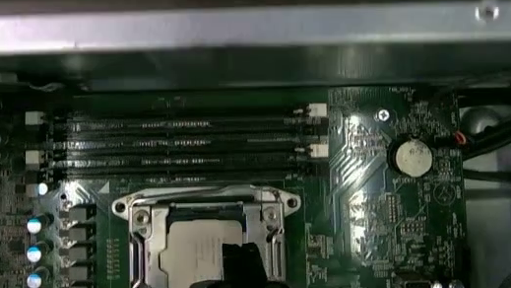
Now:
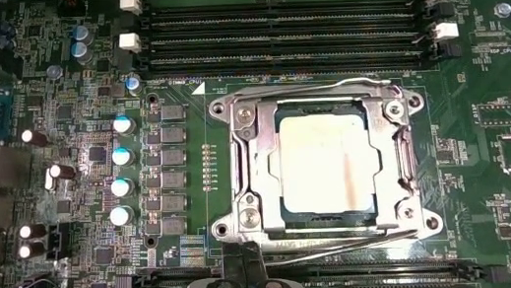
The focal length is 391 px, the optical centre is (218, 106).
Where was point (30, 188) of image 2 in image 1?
out of view
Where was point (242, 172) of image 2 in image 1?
[138, 266]
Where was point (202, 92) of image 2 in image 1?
[107, 191]
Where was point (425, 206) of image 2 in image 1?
out of view
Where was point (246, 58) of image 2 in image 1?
[146, 162]
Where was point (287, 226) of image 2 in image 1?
out of view
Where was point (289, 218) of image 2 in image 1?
out of view
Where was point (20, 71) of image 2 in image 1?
out of view
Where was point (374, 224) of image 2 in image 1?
out of view
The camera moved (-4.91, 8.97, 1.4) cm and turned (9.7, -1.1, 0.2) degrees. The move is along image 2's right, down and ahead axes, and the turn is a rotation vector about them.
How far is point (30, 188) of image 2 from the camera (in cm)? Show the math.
In image 1: out of view, so can't triangulate
Estimated depth ≈ 18.2 cm
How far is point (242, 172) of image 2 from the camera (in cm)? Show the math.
In image 1: (138, 266)
Lens distortion: small
With the camera's turn undone = (138, 266) rotated by (-9.7, 1.1, -0.2) degrees = (140, 349)
Shift in y = 349 − 172 = 177 px
Pixels from centre = 349 − 106 = 243 px
Depth = (focal length × move down − pixels from centre × move ahead) ÷ shift = (391 × 8.97 − 243 × 1.4) ÷ 177 = (3507.27 − 340.2) ÷ 177 = 3167.07 ÷ 177 = 17.9 cm
